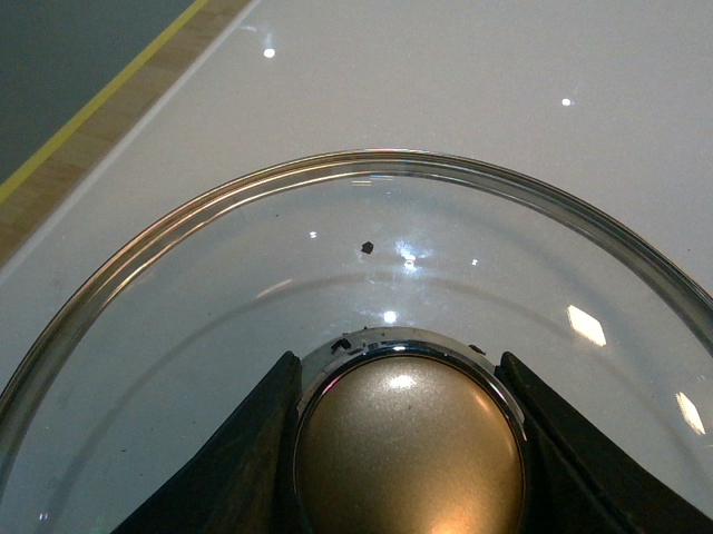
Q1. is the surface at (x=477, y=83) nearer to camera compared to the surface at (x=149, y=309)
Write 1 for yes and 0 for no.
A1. 0

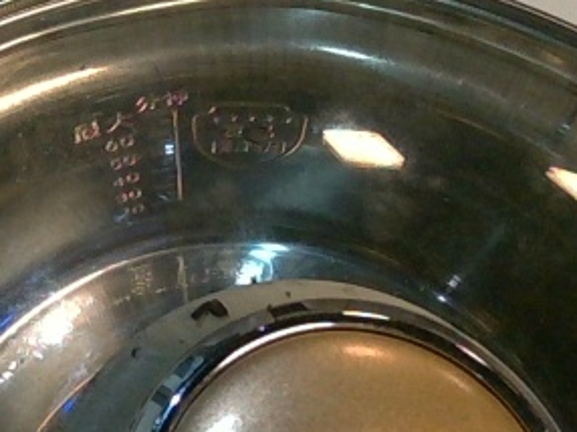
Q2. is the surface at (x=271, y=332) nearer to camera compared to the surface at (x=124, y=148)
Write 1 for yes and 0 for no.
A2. 1

